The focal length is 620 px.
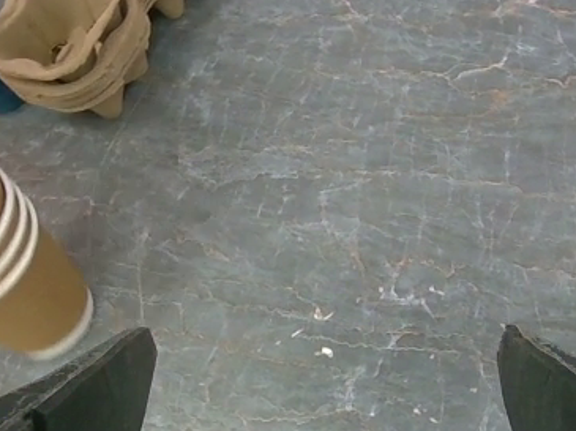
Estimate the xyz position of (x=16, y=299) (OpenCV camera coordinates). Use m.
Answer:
(-0.151, 0.047, 0.353)

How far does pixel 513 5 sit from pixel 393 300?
0.829 ft

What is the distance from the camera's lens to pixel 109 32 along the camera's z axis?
465 mm

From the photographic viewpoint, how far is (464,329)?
35.6 centimetres

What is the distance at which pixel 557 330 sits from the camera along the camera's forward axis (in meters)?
0.342

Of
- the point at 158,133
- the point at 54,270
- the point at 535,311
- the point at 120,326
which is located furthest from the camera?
the point at 158,133

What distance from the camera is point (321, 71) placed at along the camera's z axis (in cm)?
48.1

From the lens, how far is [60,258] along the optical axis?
388mm

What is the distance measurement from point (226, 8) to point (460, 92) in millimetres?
221

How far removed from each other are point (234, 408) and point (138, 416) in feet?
0.786

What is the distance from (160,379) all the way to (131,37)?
24.9 cm

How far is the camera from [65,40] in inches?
20.35

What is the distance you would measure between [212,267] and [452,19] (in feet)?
0.854

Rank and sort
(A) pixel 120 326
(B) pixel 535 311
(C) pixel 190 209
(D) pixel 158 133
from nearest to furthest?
1. (B) pixel 535 311
2. (A) pixel 120 326
3. (C) pixel 190 209
4. (D) pixel 158 133

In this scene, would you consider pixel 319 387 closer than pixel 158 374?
Yes

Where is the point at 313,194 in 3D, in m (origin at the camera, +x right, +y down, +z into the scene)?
(0.018, -0.014, 0.428)

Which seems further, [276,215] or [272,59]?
[272,59]

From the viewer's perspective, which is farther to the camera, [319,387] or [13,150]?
[13,150]

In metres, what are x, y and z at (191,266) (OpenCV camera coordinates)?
(-0.065, 0.035, 0.426)

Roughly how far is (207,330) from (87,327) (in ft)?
0.284

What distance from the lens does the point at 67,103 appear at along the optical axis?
0.459 meters

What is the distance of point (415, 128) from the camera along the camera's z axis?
43.4 cm

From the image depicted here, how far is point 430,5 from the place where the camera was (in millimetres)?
485
